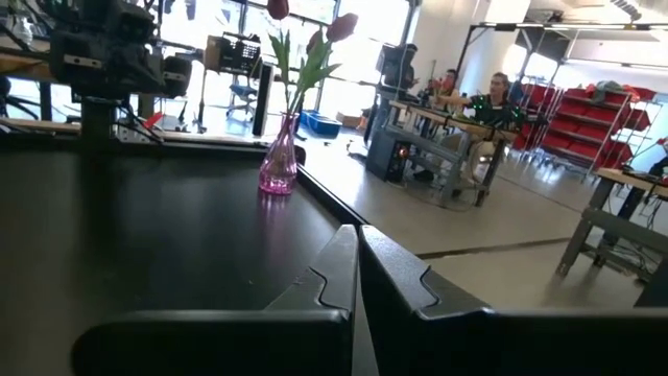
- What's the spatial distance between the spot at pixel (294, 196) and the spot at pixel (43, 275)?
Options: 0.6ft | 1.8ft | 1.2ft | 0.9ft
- 1.2ft
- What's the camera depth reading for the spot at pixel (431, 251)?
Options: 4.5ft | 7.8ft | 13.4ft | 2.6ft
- 7.8ft
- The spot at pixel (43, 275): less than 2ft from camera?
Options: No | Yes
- Yes
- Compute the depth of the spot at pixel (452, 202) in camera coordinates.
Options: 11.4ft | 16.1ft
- 11.4ft
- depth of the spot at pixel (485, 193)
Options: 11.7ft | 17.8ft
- 11.7ft
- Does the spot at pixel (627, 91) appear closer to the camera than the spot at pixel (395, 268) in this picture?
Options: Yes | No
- No
